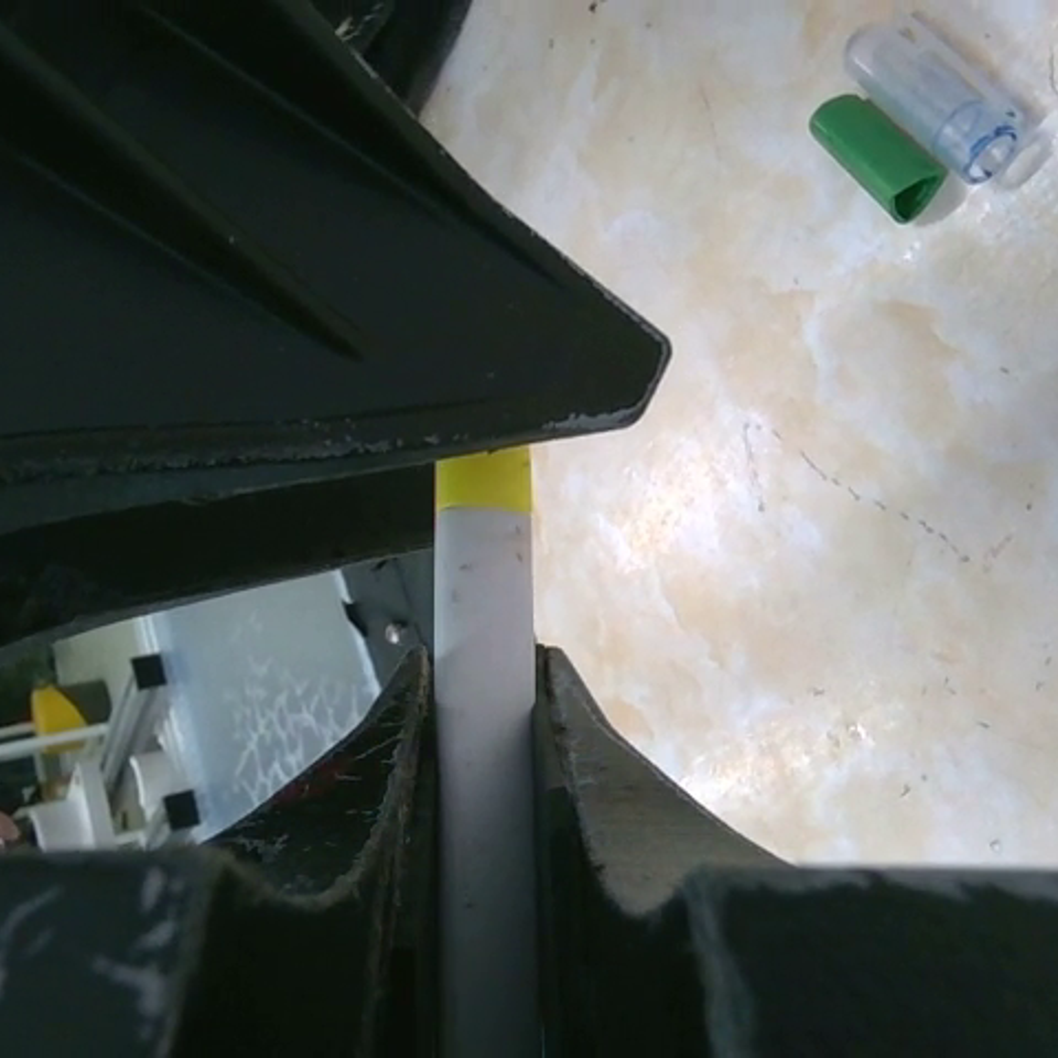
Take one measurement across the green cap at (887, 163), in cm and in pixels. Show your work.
Physical span ≈ 3.2 cm
Edges: (822, 104), (929, 202)
Apparent span = √((929 − 822)² + (202 − 104)²) = 145 px
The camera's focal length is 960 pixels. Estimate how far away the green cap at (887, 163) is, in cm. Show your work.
Depth = focal length × physical span / apparent span = 960 × 3.2 / 145 = 21.2 cm
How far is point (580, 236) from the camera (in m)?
0.29
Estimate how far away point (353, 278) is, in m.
0.10
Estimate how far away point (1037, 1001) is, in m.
0.03
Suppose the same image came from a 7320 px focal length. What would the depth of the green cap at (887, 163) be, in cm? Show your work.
Depth = focal length × physical span / apparent span = 7320 × 3.2 / 145 = 161.5 cm
